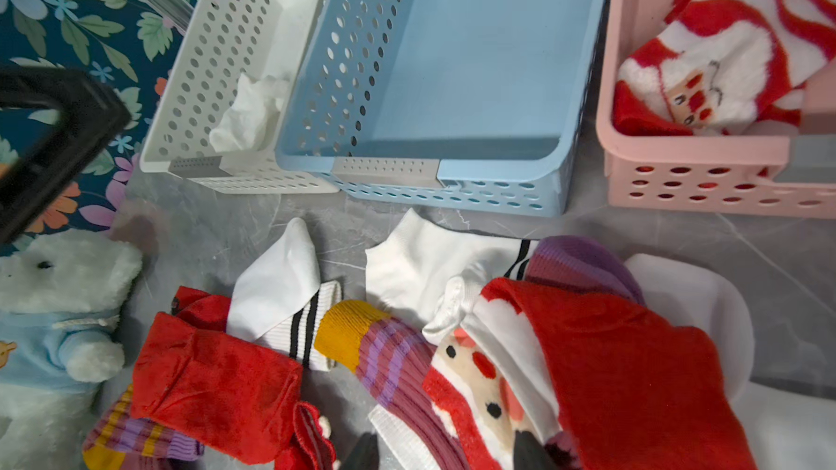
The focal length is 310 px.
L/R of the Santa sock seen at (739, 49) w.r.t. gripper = right
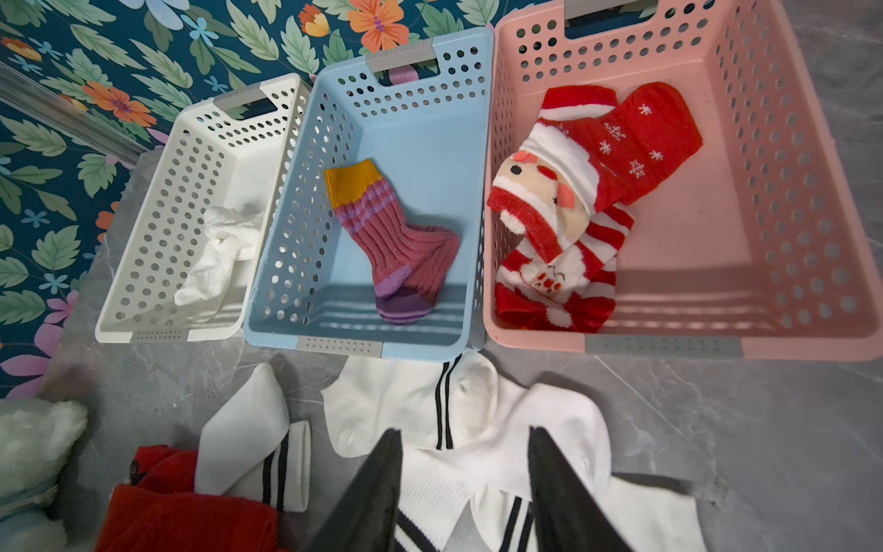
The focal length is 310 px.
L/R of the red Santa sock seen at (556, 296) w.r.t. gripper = right
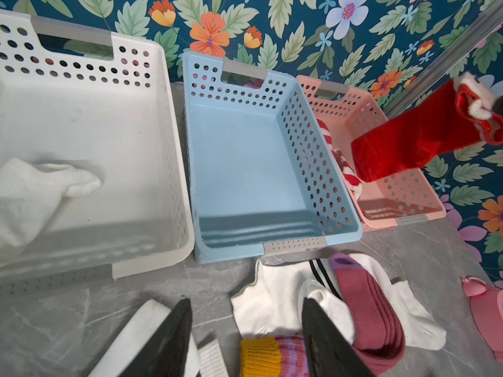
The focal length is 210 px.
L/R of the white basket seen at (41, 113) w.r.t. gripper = left
